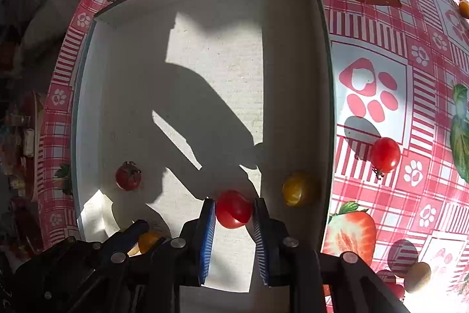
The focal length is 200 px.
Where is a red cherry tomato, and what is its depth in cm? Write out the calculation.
Position in the image: (233, 207)
Opposite edges: (218, 197), (246, 223)
Size in pixels = √((246 − 218)² + (223 − 197)²) = 38 px
Real size ≈ 2.4 cm
Depth = focal length × real size / size in pixels = 200 × 2.4 / 38 = 12.6 cm
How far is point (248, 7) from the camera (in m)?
0.127
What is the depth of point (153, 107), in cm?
15.3
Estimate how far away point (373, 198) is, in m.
0.111
